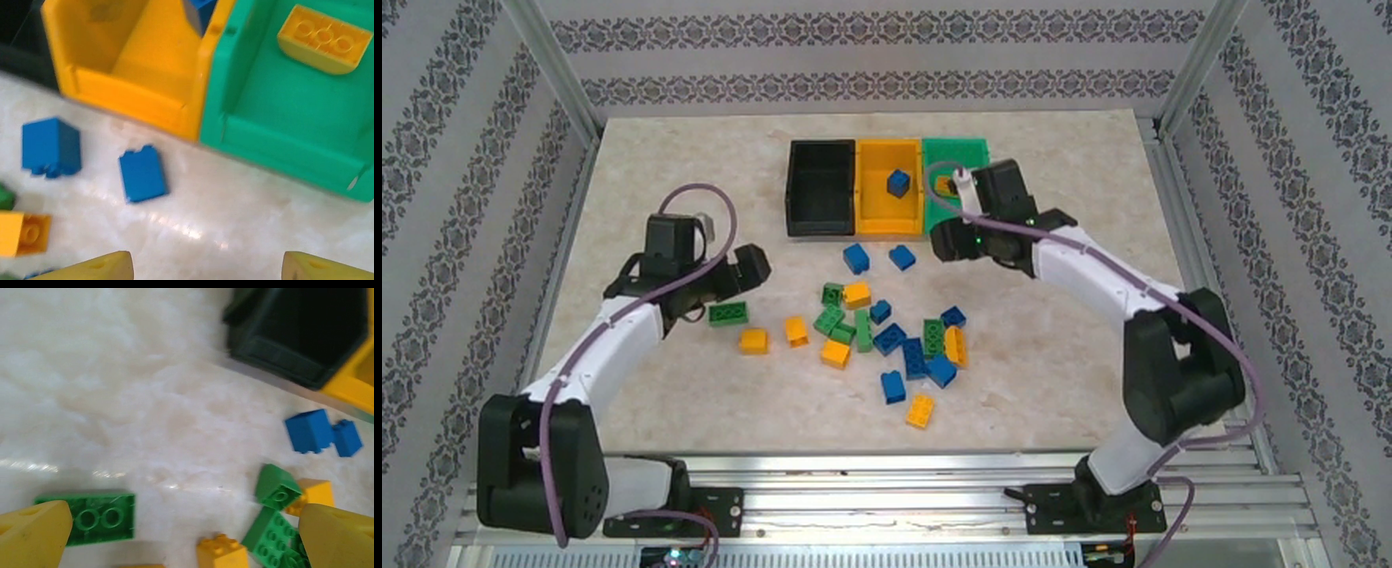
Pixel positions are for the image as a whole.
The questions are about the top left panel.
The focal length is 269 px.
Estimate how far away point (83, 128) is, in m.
0.24
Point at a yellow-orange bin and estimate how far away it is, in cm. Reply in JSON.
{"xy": [131, 93], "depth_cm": 19.3}
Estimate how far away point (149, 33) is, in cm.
25.2
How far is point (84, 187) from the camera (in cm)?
22.9
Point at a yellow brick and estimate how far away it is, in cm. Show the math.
Position in the image: (325, 36)
Edges: (282, 27), (362, 57)
Size in pixels = √((362 - 282)² + (57 - 27)²) = 85 px
Physical size ≈ 6.5 cm
Depth = focal length × physical size / size in pixels = 269 × 6.5 / 85 = 20.6 cm
